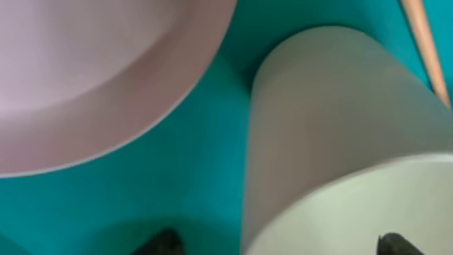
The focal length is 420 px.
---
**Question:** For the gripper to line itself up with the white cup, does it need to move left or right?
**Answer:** right

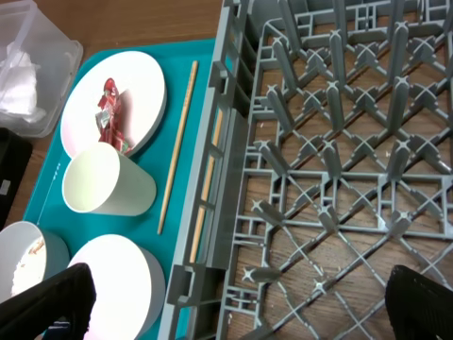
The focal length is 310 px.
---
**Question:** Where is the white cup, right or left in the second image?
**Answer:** left

